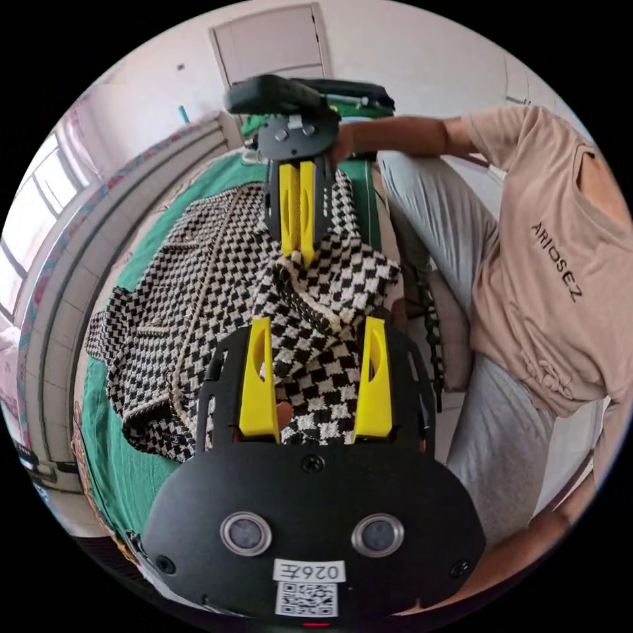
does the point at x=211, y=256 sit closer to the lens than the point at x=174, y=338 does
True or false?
false
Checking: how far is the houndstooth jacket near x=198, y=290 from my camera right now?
38 centimeters
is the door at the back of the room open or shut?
shut
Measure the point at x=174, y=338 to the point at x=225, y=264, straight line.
20 centimeters
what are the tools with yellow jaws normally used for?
they're used for gripping and picking things up.
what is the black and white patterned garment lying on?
it's lying on a green cloth.
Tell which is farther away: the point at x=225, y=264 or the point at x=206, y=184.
the point at x=206, y=184
